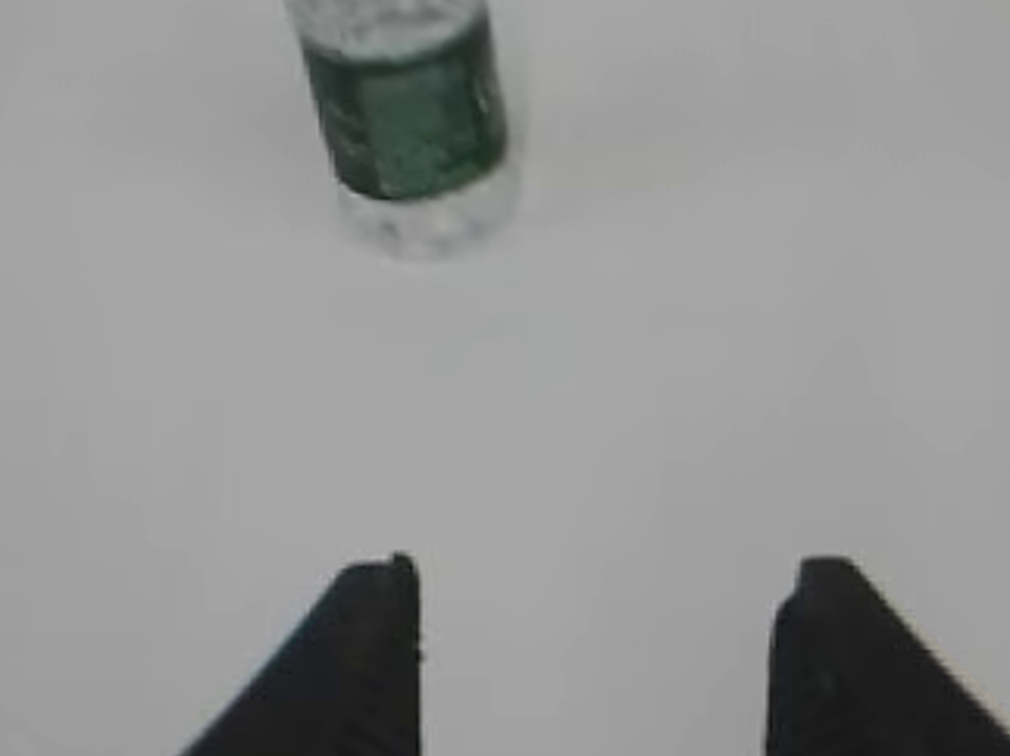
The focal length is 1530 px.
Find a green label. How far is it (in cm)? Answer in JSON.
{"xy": [414, 123], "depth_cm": 45.8}
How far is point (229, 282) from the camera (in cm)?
49.8
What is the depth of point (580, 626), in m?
0.40
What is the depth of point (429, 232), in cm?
49.1
